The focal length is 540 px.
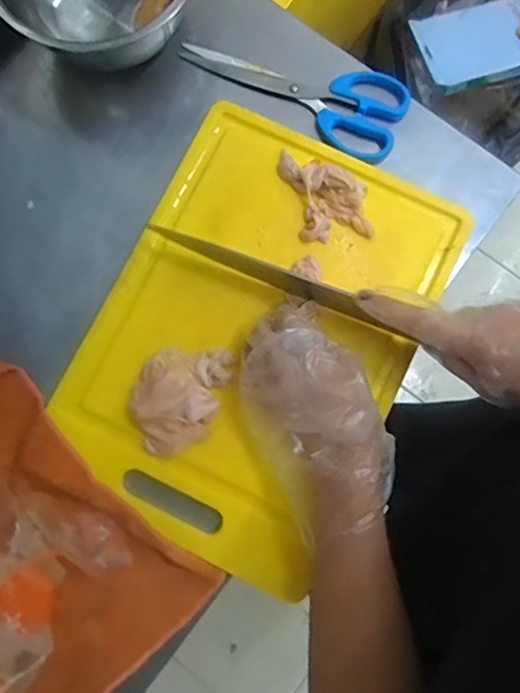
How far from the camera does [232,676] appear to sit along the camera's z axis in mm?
1172

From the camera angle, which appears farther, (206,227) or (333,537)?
(206,227)

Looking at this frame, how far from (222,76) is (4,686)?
1.645 feet

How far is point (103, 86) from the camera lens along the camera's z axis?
486 mm

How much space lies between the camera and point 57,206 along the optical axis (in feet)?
1.55

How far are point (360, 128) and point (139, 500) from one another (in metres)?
0.36

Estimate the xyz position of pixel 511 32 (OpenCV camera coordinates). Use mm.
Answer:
(347, -433, 746)

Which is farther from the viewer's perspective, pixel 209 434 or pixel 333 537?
pixel 209 434

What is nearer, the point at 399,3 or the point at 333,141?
the point at 333,141

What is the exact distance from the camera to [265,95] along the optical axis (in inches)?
18.95

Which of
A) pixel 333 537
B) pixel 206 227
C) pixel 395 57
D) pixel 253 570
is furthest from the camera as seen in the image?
pixel 395 57

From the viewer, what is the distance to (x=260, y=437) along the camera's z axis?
0.41m

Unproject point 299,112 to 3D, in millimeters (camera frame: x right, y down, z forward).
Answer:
(35, -207, 478)

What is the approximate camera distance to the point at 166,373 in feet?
1.34

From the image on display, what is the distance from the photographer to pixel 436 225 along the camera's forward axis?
17.95 inches

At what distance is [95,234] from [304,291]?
0.19 metres

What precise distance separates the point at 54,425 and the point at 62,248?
0.15 metres

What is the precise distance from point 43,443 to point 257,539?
0.600 ft

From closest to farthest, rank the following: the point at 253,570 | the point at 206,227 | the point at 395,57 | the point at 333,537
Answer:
the point at 333,537, the point at 253,570, the point at 206,227, the point at 395,57

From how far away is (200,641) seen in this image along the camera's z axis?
1162 millimetres

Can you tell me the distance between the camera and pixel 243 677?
1172 mm

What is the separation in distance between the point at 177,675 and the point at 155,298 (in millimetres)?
1041

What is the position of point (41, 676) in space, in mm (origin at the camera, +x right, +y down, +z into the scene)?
(-162, 245, 401)
